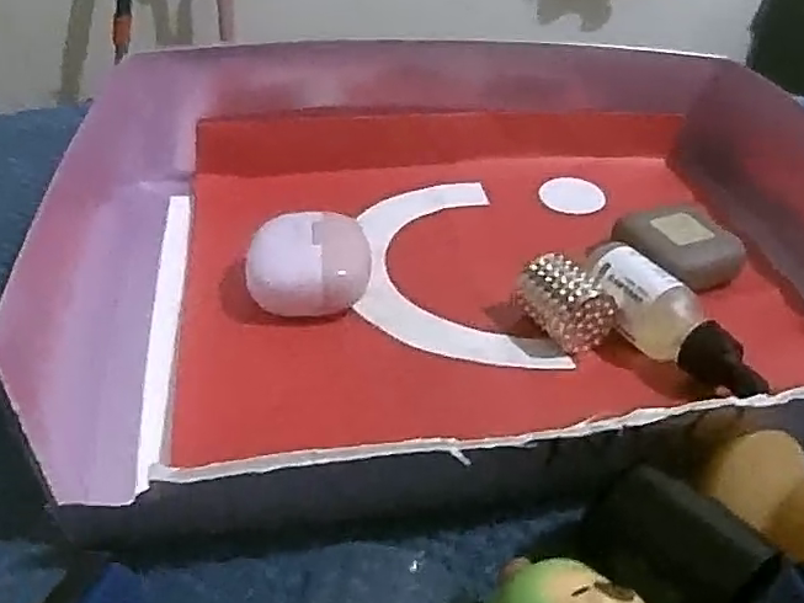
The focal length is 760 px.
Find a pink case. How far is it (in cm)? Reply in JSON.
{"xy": [305, 263], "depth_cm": 26.2}
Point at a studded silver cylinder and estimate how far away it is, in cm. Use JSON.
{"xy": [564, 303], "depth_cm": 26.3}
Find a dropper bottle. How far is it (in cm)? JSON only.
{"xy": [660, 319], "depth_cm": 25.7}
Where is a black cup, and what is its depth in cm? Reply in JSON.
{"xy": [685, 565], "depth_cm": 16.7}
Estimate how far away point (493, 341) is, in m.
0.272
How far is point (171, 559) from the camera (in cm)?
18.7
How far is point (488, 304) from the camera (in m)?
0.290
